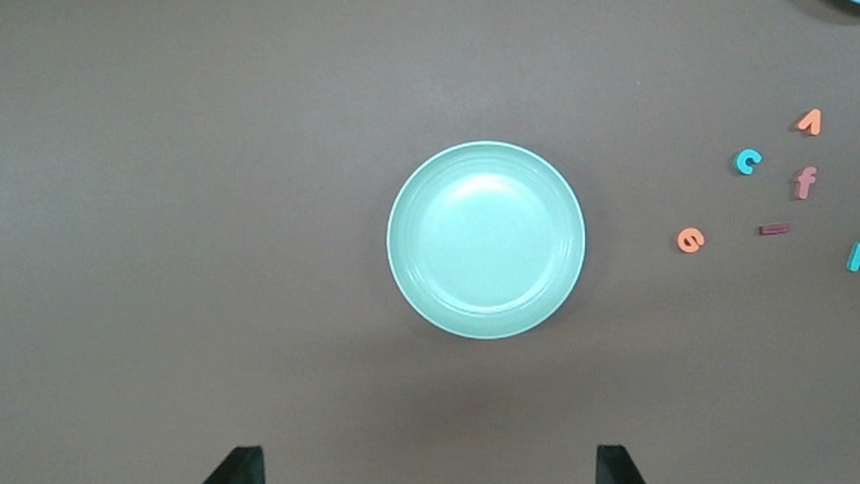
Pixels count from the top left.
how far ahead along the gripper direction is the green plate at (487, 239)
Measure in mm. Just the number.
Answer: 417
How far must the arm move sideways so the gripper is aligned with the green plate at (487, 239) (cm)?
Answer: 2.9 right
